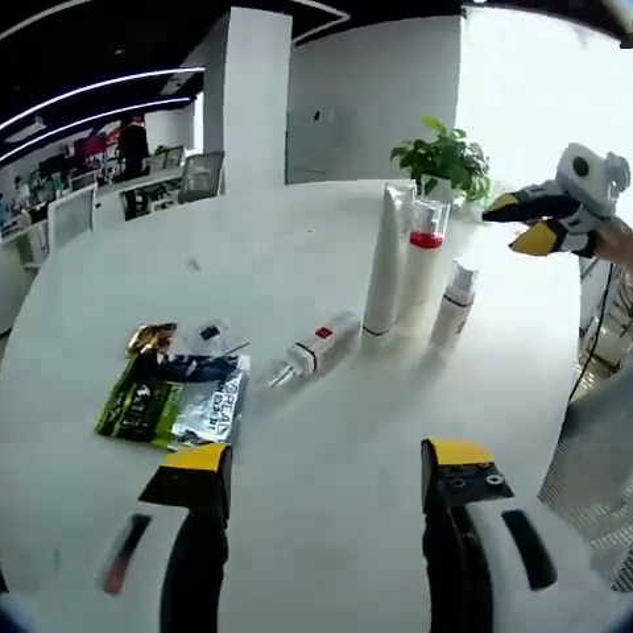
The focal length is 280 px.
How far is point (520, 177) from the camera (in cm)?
163.4
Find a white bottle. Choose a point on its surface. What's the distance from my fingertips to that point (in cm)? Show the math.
Where the fingertips would meet: pixel (314, 423), depth ≈ 12.4 cm
White bottle: pixel (310, 355), depth ≈ 26.8 cm
Forward = object depth − fingertip depth = 26.8 − 12.4 = 14.4 cm
Right of the fingertips ≈ -0.7 cm
Down from the fingertips ≈ -1.3 cm
Total distance = √(forward² + right² + down²) = √(14.4² + (-0.7)² + (-1.3)²) = 14.5 cm
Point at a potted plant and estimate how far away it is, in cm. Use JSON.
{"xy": [449, 165], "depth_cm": 79.0}
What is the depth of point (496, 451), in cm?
20.1
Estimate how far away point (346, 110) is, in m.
2.533
